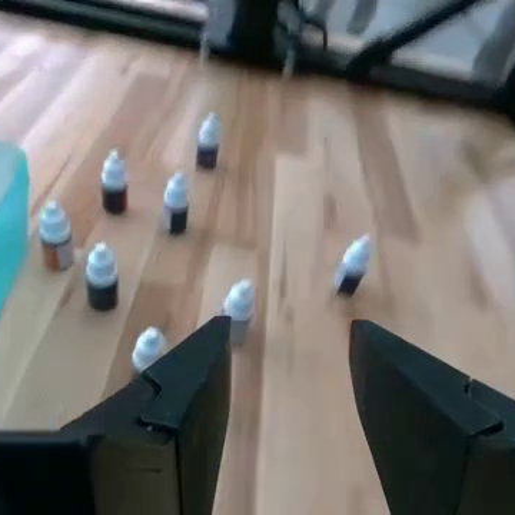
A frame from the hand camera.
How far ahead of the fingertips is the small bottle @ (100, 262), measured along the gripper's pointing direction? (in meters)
About 0.153 meters
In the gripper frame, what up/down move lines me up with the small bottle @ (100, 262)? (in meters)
Down: 0.035 meters
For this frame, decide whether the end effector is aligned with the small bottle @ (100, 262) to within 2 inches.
No
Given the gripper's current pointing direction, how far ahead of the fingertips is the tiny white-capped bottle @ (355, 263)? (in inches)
About 8.1 inches
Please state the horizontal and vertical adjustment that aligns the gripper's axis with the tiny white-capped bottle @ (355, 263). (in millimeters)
Right: 56 millimeters / down: 55 millimeters
